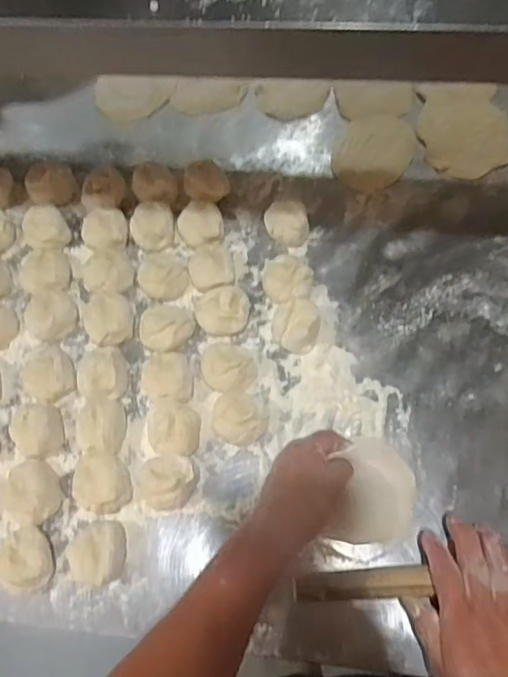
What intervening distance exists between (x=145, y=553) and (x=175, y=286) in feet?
0.872

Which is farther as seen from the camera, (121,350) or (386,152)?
(386,152)

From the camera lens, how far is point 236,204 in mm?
623

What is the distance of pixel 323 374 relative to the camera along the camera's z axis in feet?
1.794

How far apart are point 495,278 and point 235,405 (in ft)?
1.031

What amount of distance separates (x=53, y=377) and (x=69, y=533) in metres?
0.147

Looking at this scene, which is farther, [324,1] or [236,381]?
[236,381]

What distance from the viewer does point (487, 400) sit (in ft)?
1.770

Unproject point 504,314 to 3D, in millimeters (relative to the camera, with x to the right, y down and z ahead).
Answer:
(264, -26, 570)

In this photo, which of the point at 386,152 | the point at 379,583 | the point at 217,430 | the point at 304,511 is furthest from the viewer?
the point at 386,152

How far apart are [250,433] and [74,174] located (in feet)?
1.199

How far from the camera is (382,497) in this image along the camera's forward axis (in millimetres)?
473

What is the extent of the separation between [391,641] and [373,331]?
0.287m

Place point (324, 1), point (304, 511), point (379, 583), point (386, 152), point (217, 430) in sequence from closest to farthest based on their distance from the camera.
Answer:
point (324, 1) < point (304, 511) < point (379, 583) < point (217, 430) < point (386, 152)

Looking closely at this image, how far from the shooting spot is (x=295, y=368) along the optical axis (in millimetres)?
555

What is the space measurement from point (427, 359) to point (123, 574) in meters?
0.359

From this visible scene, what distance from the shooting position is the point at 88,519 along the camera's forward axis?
50.6cm

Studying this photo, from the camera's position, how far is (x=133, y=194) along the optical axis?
624 millimetres

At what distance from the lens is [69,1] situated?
49.9cm

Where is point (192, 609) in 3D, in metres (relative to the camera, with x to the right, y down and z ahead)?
(-0.039, 0.172, 0.344)

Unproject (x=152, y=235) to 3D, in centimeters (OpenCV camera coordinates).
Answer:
(-11.2, -11.3, 59.4)

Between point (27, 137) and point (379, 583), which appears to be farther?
point (27, 137)

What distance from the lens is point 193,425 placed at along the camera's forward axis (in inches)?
20.66
